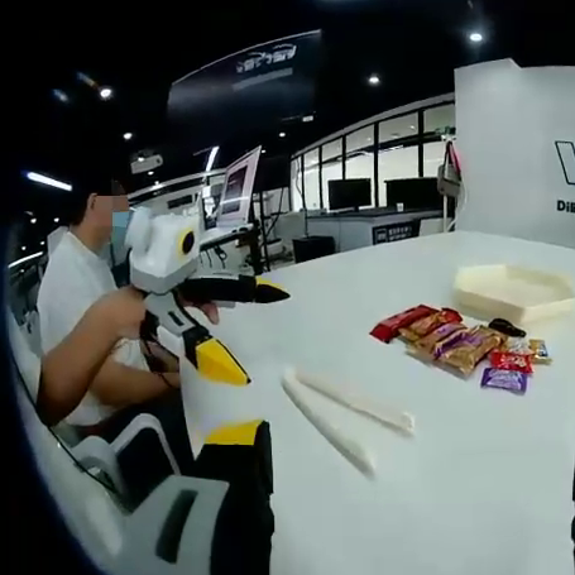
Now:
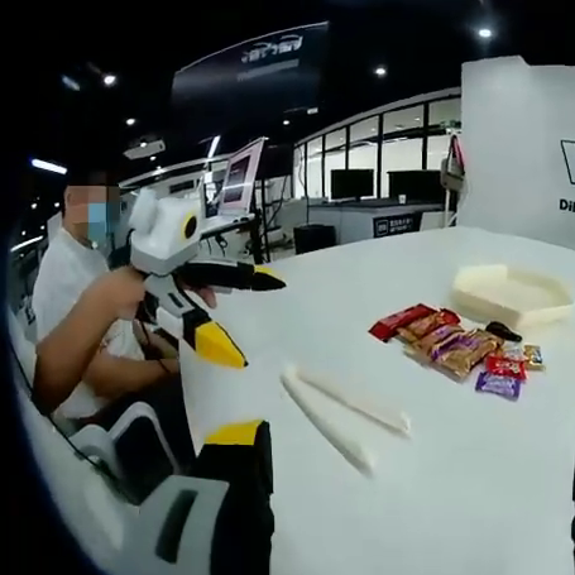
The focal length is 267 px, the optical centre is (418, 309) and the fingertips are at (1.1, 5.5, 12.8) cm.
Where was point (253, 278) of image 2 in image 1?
[256, 291]
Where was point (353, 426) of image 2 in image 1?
[354, 426]
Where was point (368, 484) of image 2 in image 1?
[369, 484]
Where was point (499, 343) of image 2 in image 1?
[503, 339]
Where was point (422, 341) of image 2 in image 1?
[424, 340]
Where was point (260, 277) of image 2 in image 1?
[264, 289]
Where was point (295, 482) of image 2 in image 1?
[296, 484]
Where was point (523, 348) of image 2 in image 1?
[528, 342]
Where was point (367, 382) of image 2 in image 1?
[368, 382]
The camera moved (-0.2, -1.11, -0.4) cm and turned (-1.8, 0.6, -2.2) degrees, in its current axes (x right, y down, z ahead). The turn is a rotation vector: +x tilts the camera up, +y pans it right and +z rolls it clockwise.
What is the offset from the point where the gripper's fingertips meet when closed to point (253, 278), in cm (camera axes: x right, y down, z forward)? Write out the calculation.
Same point in image 1: (256, 291)
Lens distortion: too large to triangulate
Depth by eye: about 26.2 cm
Right of the camera: about -18.9 cm
Down from the camera: about -3.6 cm
From the fingertips = (right, down, depth) - fingertips = (-18.9, -3.6, 26.2) - (1.1, 5.5, 12.8) = (-20.0, -9.1, 13.4) cm
Would the fingertips close on that exact spot? no
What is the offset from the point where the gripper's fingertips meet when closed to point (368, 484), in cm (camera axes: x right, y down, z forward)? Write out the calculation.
Same point in image 1: (369, 484)
Lens distortion: too large to triangulate
Depth by eye: about 15.1 cm
Right of the camera: about -3.4 cm
Down from the camera: about 11.9 cm
From the fingertips = (right, down, depth) - fingertips = (-3.4, 11.9, 15.1) - (1.1, 5.5, 12.8) = (-4.5, 6.4, 2.3) cm
Would the fingertips close on that exact spot? no
